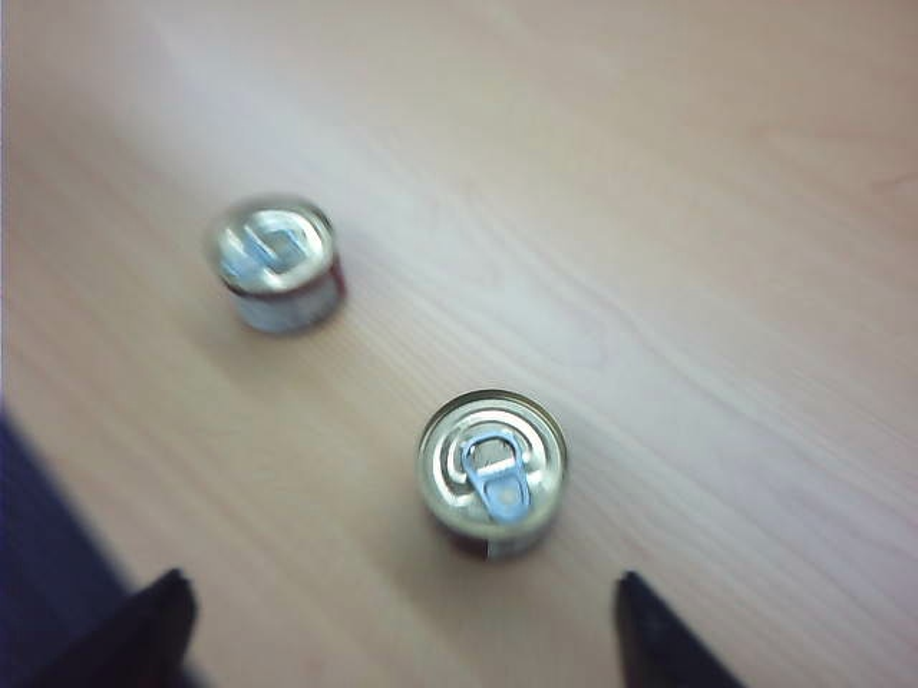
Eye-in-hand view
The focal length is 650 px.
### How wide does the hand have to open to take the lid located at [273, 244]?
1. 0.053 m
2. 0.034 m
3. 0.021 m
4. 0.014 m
1

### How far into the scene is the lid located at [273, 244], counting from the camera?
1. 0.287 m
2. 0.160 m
1

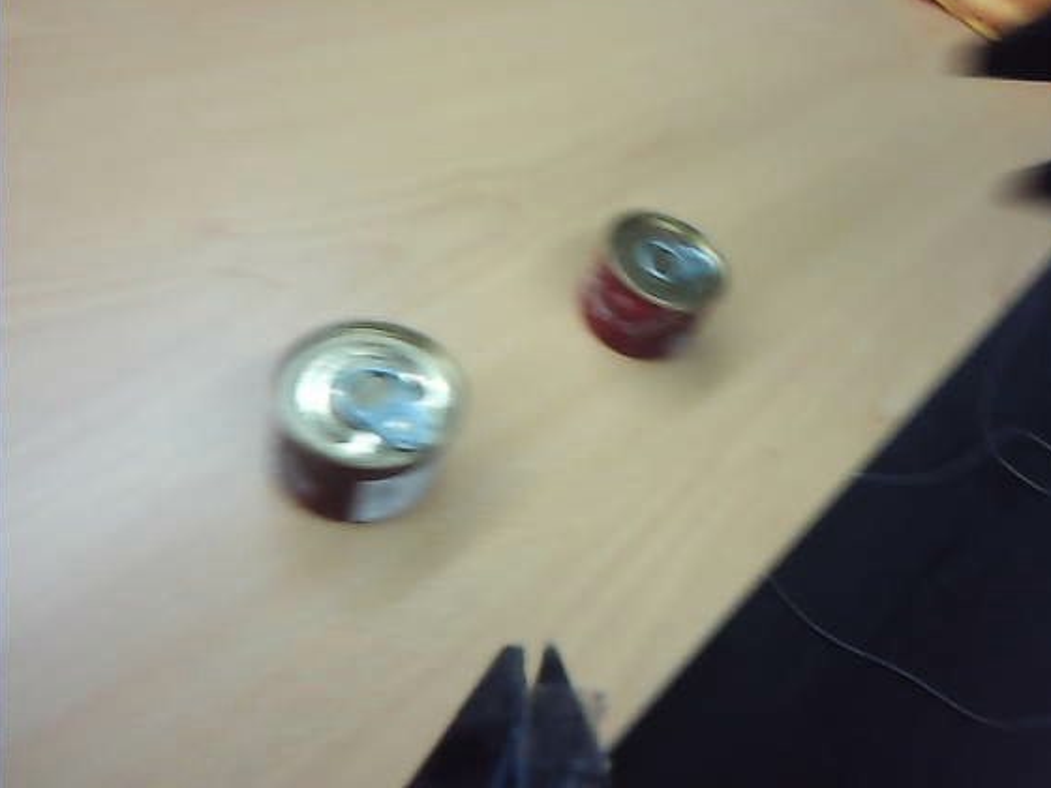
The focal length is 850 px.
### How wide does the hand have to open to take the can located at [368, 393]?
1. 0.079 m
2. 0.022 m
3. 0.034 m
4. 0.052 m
4

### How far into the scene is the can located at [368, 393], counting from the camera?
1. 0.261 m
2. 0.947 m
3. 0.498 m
1

